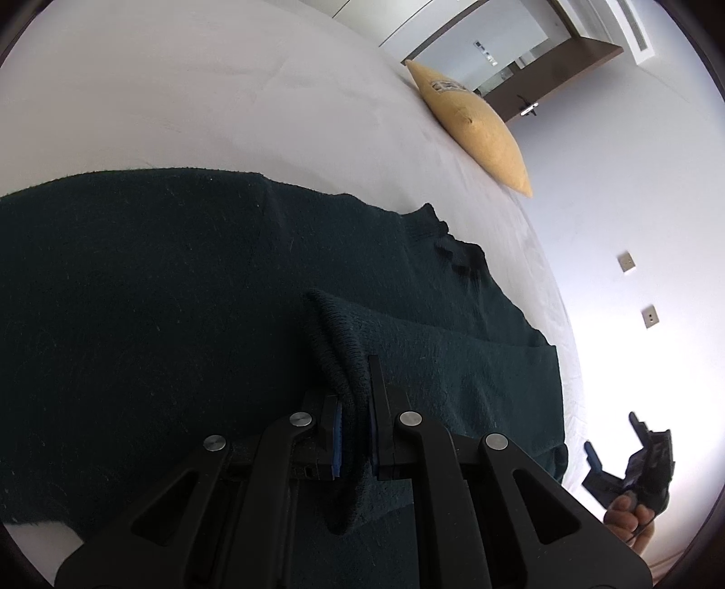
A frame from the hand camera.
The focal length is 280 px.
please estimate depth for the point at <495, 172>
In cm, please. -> 61.0 cm
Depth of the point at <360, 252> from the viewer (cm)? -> 16.8 cm
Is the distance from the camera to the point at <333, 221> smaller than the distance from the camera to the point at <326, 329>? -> No
